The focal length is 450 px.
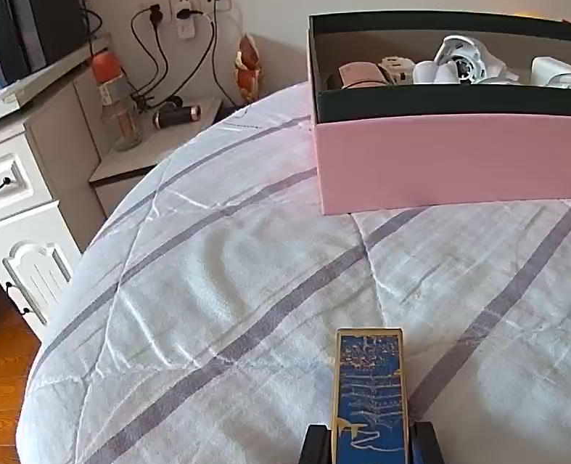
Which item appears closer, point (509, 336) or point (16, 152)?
point (509, 336)

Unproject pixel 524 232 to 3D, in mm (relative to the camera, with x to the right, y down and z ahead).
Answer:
(103, -3, 176)

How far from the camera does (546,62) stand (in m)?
0.26

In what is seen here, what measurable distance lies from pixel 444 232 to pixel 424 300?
1.73 inches

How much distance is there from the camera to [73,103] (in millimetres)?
982

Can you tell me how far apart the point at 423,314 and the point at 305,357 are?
44 mm

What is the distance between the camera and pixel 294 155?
0.26 m

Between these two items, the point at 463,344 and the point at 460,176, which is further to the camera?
the point at 460,176

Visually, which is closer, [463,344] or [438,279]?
[463,344]

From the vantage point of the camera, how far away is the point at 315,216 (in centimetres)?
20.7

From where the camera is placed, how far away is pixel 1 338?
1313 millimetres

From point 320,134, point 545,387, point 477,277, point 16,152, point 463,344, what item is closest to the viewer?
point 545,387

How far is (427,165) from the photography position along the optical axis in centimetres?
19.4

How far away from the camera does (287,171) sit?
0.810 ft

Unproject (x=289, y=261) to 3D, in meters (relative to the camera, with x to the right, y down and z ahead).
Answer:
(0.001, 0.012, 0.181)

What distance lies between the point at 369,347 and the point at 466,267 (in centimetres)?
6.3

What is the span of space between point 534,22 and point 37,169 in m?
0.89

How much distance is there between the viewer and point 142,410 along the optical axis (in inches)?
5.22

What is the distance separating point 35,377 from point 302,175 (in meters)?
0.16

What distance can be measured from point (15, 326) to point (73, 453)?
59.81 inches

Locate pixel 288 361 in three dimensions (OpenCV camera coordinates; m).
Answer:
(0.000, 0.041, 0.140)

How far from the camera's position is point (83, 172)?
3.354 ft

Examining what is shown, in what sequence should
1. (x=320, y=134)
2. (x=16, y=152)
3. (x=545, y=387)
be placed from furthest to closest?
(x=16, y=152) → (x=320, y=134) → (x=545, y=387)
